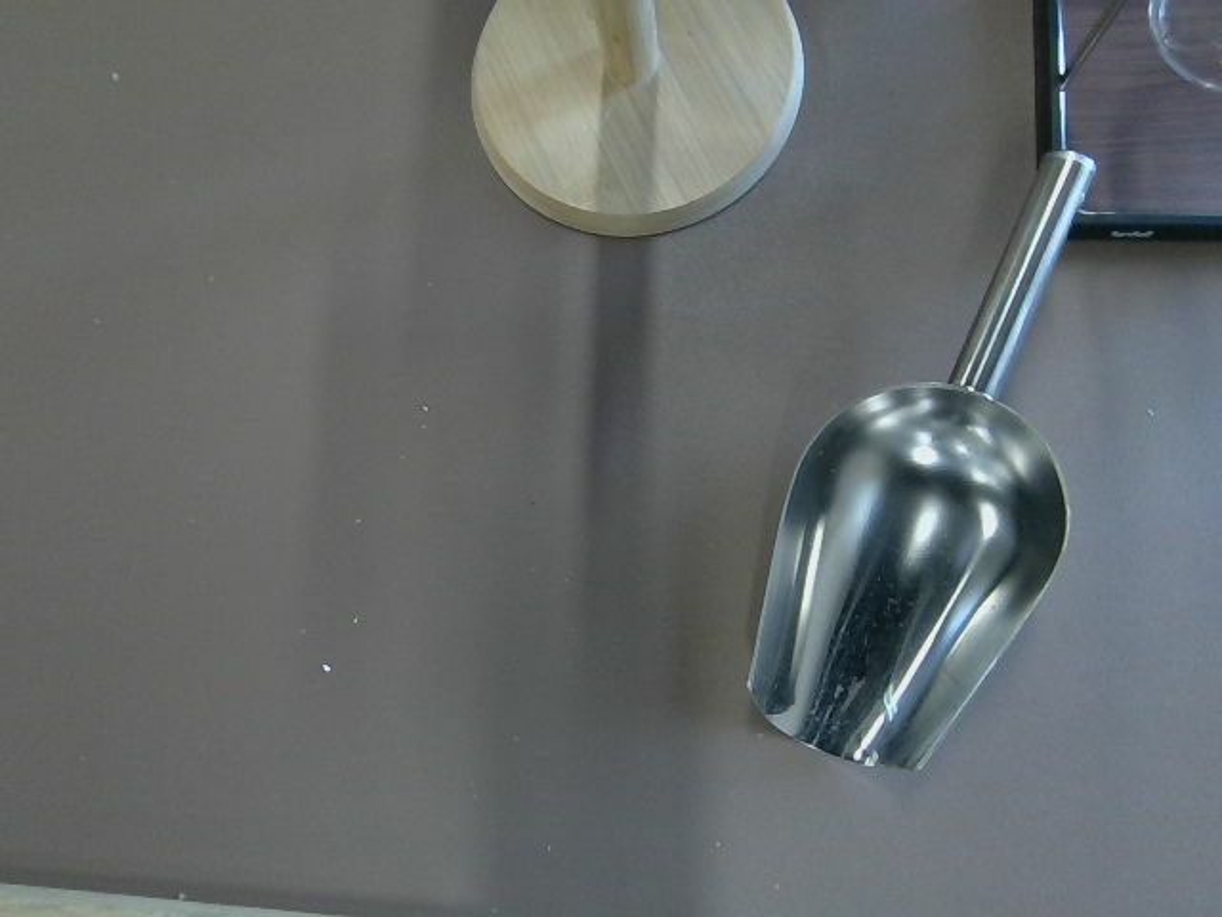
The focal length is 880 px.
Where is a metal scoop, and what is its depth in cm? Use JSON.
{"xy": [927, 514], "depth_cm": 33.7}
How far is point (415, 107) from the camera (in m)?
0.420
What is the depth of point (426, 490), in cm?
38.7
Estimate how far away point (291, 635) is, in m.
0.382
